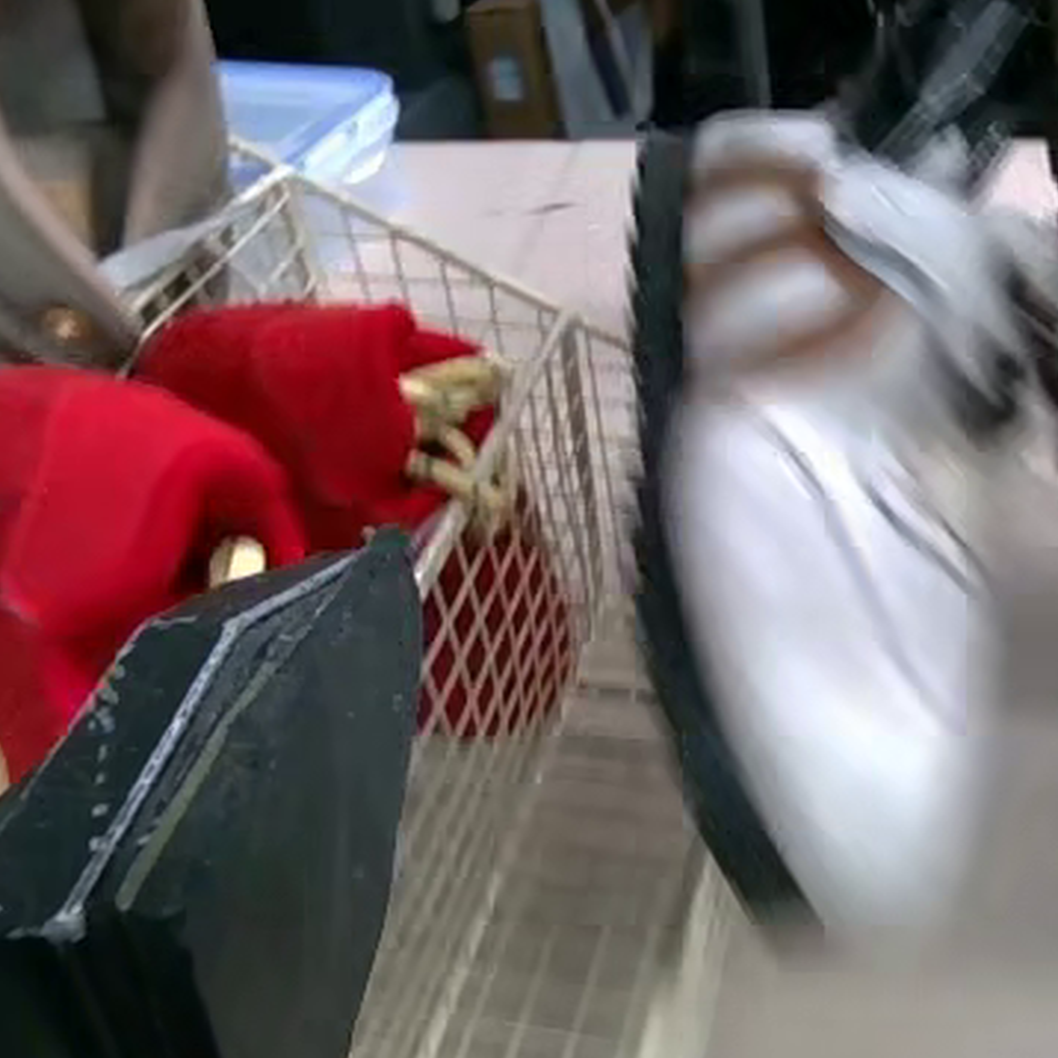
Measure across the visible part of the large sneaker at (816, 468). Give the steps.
Real size ≈ 12.3 cm
Edge pixels: (745, 904), (867, 157)
Apparent size = sqrt((867 - 745)^2 + (904 - 157)^2) = 757 px
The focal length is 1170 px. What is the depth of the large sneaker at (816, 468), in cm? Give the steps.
Depth = focal length * real size / apparent size = 1170 * 12.3 / 757 = 19.0 cm
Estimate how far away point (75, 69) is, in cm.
25.6
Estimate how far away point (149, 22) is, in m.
0.247
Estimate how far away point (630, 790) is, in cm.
35.2
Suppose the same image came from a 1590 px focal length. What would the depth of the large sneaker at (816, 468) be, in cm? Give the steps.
Depth = focal length * real size / apparent size = 1590 * 12.3 / 757 = 25.8 cm
